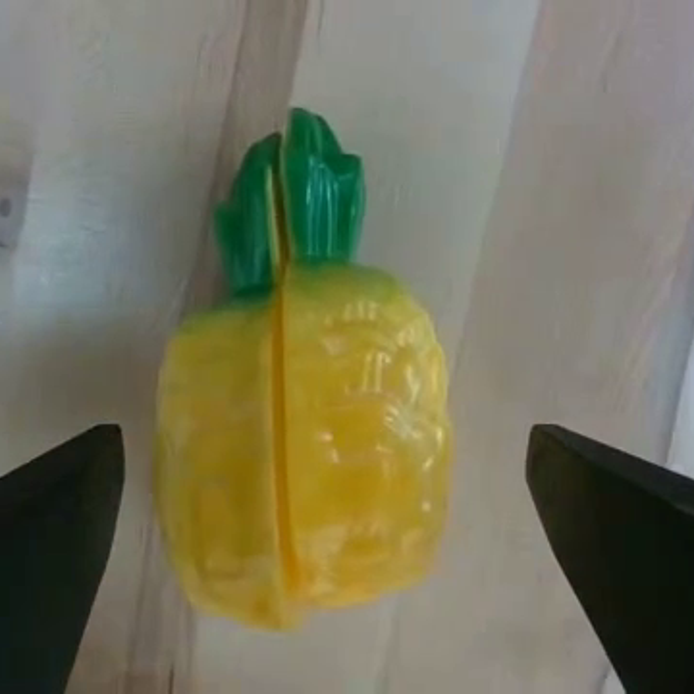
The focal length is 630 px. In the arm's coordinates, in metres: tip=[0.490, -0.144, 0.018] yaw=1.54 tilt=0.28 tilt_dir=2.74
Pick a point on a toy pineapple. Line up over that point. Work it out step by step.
Toy pineapple: at (303, 442)
Where the gripper would land: (342, 451)
Offset right in the image: about -0.010 m
Offset up in the image: about 0.008 m
Image right, in the arm's axes = (cos(yaw), sin(yaw)) = (cos(1.54), sin(1.54)) = (0.031, 1.000)
Image up, in the arm's axes = (-sin(yaw), cos(yaw)) = (-1.000, 0.031)
Move = offset right * image right + offset up * image up = -0.010 * (0.031, 1.000) + 0.008 * (-1.000, 0.031) = (-0.008, -0.010) m
Goal = tip + move = (0.490, -0.144) + (-0.008, -0.010) = (0.482, -0.154) m
Distance to move = sqrt((-0.008)^2 + (-0.010)^2) = 0.013 m
Lined up already (within 0.02 m)? 0.013 < 0.02, so yes
